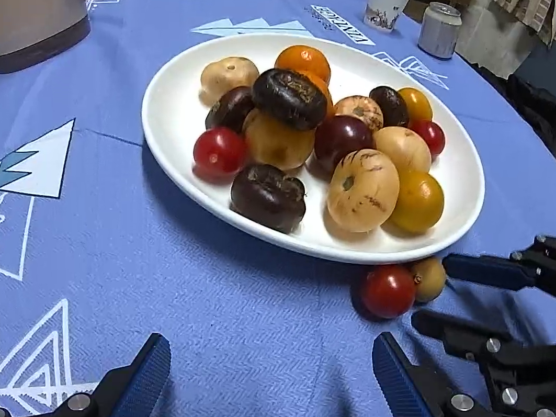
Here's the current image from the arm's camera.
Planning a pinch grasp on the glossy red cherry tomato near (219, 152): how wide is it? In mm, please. 30 millimeters
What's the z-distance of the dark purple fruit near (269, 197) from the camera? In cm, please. 15.4 centimeters
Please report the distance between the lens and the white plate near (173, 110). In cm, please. 20.5 centimeters
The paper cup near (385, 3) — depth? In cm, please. 38.1 centimeters
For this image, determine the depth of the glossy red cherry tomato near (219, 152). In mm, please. 169 millimeters
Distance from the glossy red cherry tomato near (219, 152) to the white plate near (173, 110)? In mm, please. 72 millimeters
